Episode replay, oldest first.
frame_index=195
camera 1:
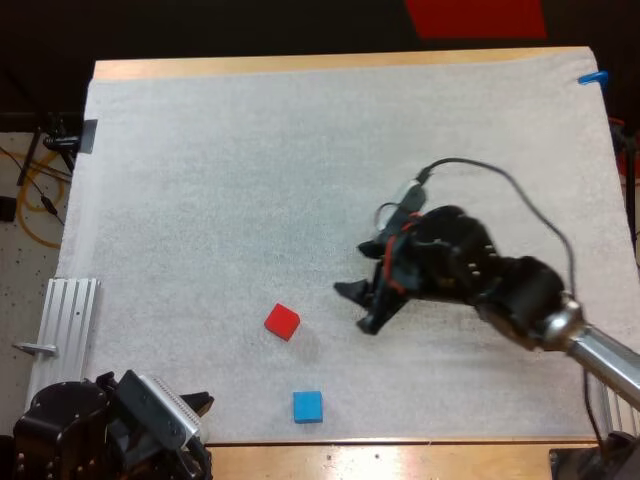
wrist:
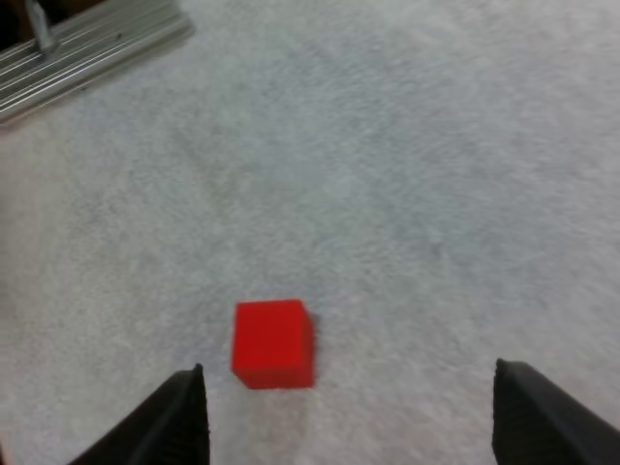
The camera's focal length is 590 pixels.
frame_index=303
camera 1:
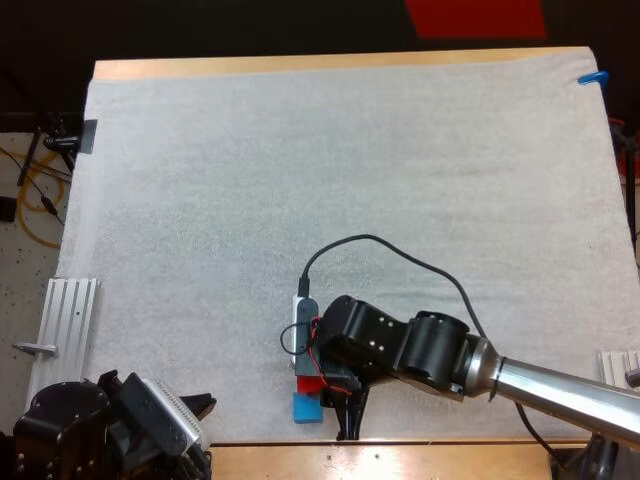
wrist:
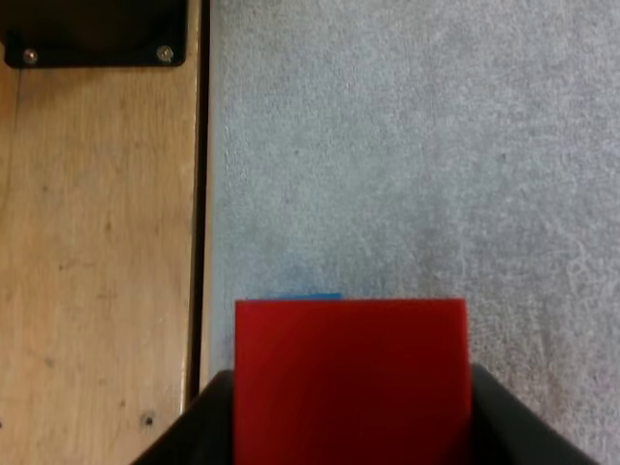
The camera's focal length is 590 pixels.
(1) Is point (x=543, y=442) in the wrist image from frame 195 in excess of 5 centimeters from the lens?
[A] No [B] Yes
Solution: [B]
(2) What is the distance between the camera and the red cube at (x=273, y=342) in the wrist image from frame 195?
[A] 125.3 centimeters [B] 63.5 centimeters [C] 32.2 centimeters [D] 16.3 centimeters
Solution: [C]
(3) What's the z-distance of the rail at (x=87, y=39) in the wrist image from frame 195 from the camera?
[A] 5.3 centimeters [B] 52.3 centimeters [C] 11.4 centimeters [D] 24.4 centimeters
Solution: [B]
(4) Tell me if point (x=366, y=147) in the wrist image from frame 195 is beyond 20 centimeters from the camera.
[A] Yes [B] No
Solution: [A]
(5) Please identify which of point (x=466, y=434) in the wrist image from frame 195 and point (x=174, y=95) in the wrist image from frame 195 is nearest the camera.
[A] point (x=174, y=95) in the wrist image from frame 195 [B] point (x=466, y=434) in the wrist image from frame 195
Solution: [B]
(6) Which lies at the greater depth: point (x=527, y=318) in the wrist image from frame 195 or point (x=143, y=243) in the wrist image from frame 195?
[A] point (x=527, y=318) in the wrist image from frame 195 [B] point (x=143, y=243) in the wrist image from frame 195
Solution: [B]
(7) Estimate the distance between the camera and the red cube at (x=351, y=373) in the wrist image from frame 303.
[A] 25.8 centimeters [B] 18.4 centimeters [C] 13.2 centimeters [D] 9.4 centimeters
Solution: [D]
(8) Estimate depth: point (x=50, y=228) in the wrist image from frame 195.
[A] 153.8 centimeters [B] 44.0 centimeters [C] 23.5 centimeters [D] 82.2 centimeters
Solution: [B]
